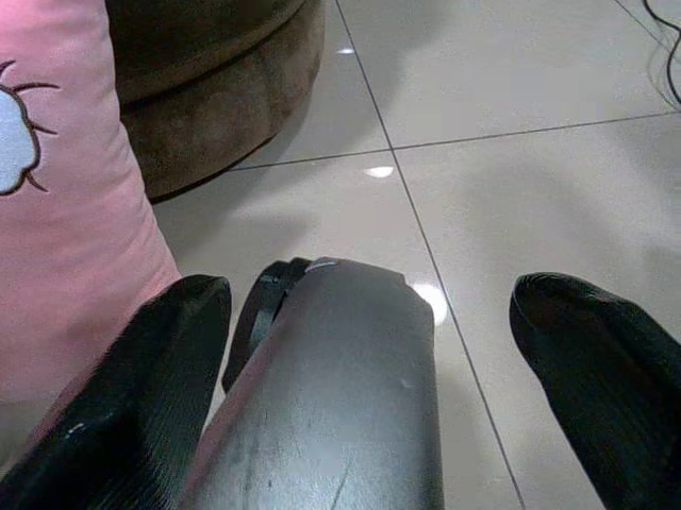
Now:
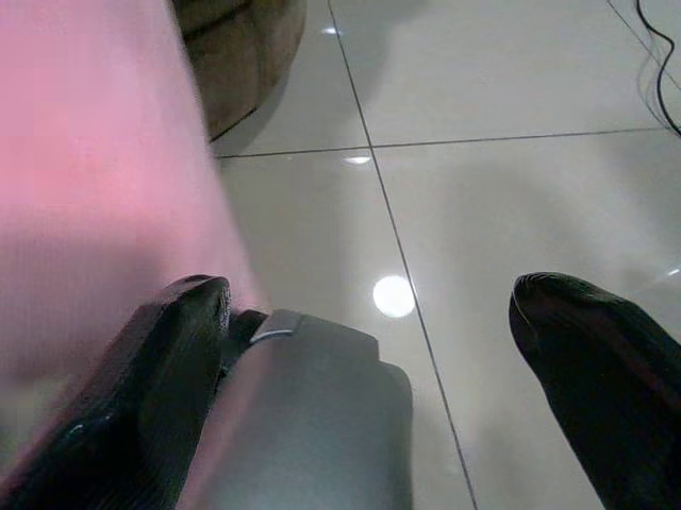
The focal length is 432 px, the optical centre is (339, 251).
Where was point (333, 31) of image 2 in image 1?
[351, 51]
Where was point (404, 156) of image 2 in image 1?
[427, 156]
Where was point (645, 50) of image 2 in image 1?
[654, 40]
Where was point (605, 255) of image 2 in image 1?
[627, 234]
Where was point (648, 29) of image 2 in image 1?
[656, 20]
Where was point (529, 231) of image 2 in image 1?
[550, 216]
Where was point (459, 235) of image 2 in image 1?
[483, 224]
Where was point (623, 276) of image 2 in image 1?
[646, 253]
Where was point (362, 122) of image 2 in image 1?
[385, 128]
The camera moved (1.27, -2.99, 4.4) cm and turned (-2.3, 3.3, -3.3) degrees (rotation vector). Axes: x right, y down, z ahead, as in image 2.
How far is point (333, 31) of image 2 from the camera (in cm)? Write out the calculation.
In image 1: (351, 51)
Lens distortion: small
Corrected for the turn = (351, 51) rotated by (2.3, -3.3, 3.3) degrees = (338, 30)
Shift in x = 338 - 333 = 5 px, too small to triangulate
Estimated depth ~ 72.7 cm
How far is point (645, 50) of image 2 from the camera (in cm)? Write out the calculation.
In image 1: (654, 40)
Lens distortion: small
Corrected for the turn = (654, 40) rotated by (2.3, -3.3, 3.3) degrees = (635, 45)
Shift in x = 635 - 645 = -10 px
Pixels from centre = 635 - 339 = 296 px
Depth = (focal length * move right - pixels from centre * move ahead) / shift = (432 * 1.27 - 296 * 4.4) / (-10) = (548.64 - 1302.4) / (-10) = -753.76 / (-10) = 75.4 cm
